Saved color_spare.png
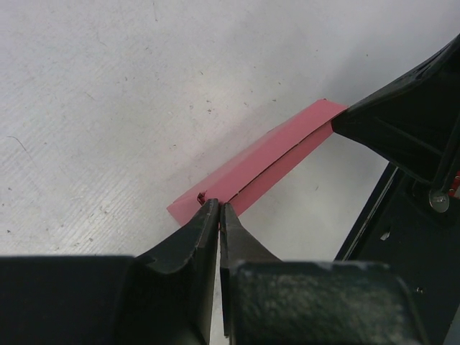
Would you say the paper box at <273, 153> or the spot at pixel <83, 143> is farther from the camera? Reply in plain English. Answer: In terms of distance to the camera, between the paper box at <273, 153> and the spot at pixel <83, 143> the larger belongs to the spot at pixel <83, 143>.
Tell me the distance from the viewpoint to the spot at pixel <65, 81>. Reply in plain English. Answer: From where the picture was taken, the spot at pixel <65, 81> is about 24.4 centimetres away.
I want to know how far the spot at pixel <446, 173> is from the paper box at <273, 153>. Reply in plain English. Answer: distance from the spot at pixel <446, 173> to the paper box at <273, 153> is roughly 9.5 centimetres
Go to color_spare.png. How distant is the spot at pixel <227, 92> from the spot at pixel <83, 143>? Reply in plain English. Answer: As the crow flies, the spot at pixel <83, 143> to the spot at pixel <227, 92> is 14.1 centimetres.
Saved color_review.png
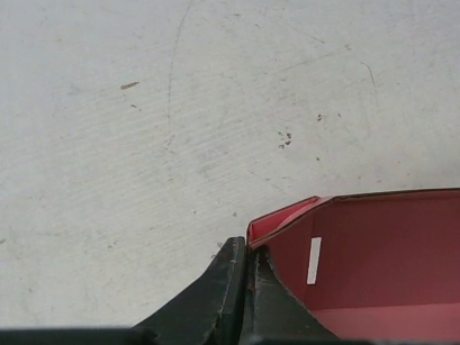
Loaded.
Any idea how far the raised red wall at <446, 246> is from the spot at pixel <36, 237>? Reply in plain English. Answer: The distance from the raised red wall at <446, 246> to the spot at pixel <36, 237> is 22.5 centimetres.
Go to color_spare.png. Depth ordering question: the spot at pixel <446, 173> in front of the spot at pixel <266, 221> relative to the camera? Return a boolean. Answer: true
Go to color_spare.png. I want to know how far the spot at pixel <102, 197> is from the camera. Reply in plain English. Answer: The camera is separated from the spot at pixel <102, 197> by 23.6 centimetres.
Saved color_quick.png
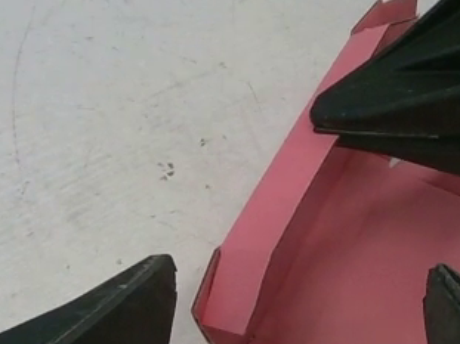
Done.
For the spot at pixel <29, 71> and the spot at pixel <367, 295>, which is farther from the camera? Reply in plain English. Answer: Comparing the spot at pixel <29, 71> with the spot at pixel <367, 295>, the object at greater depth is the spot at pixel <29, 71>.
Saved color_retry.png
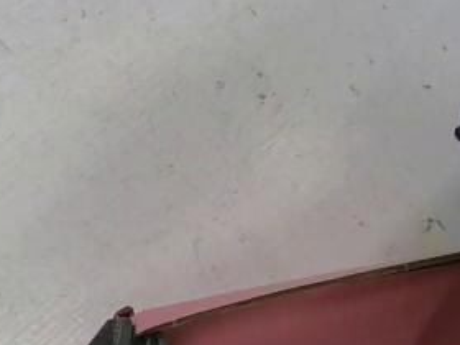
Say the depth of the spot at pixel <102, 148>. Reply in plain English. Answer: The scene depth at the spot at pixel <102, 148> is 25.4 centimetres.
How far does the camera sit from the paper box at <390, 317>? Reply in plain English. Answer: The distance between the lens and the paper box at <390, 317> is 16.0 centimetres.
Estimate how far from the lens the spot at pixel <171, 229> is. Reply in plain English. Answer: The camera sees the spot at pixel <171, 229> at a depth of 24.7 centimetres.
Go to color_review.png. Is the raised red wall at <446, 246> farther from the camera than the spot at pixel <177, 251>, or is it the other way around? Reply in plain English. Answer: Of the raised red wall at <446, 246> and the spot at pixel <177, 251>, the camera is farther from the spot at pixel <177, 251>.
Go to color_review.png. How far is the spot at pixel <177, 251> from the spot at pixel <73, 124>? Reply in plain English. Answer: Going straight from the spot at pixel <177, 251> to the spot at pixel <73, 124> covers 11.2 centimetres.
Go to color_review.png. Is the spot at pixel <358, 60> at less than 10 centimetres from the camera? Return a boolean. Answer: false
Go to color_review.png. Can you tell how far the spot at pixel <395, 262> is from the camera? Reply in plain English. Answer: The scene depth at the spot at pixel <395, 262> is 20.4 centimetres.
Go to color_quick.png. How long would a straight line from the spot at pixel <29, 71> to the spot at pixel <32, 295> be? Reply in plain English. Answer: From the spot at pixel <29, 71> to the spot at pixel <32, 295> it is 13.7 centimetres.
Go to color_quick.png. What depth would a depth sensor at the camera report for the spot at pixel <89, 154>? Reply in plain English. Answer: Along the camera's viewing axis, the spot at pixel <89, 154> is 31.9 centimetres out.
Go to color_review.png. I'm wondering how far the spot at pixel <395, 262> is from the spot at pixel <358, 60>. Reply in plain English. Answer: The segment joining the spot at pixel <358, 60> and the spot at pixel <395, 262> has a length of 14.2 centimetres.
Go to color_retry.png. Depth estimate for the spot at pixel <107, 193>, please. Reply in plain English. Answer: The photo places the spot at pixel <107, 193> at a depth of 24.8 centimetres.
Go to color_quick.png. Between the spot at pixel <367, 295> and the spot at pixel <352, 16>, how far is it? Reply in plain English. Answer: Between the spot at pixel <352, 16> and the spot at pixel <367, 295>, the distance is 19.6 centimetres.
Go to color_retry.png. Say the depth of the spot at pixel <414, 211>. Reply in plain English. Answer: The spot at pixel <414, 211> is at a depth of 26.7 centimetres.
